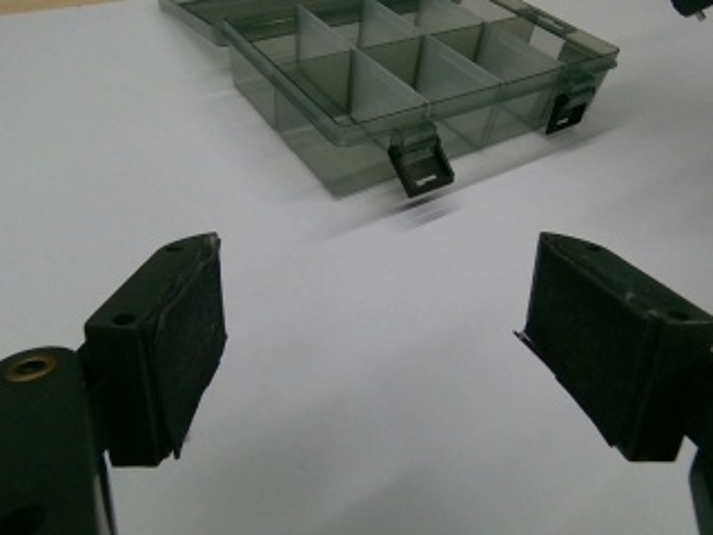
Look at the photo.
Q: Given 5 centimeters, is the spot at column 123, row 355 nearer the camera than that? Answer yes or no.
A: No
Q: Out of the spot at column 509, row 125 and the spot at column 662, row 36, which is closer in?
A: The spot at column 509, row 125
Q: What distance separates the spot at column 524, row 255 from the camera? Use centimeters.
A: Roughly 22.2 centimeters
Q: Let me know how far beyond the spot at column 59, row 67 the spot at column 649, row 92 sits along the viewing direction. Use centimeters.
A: Roughly 5.7 centimeters
